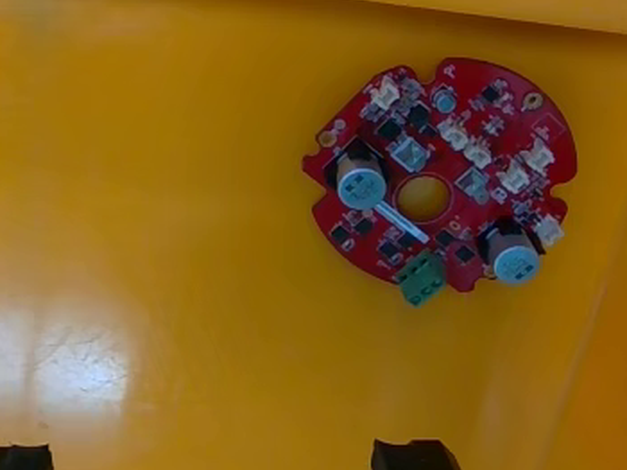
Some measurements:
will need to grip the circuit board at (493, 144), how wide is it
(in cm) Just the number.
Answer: 9
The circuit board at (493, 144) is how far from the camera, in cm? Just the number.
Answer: 24
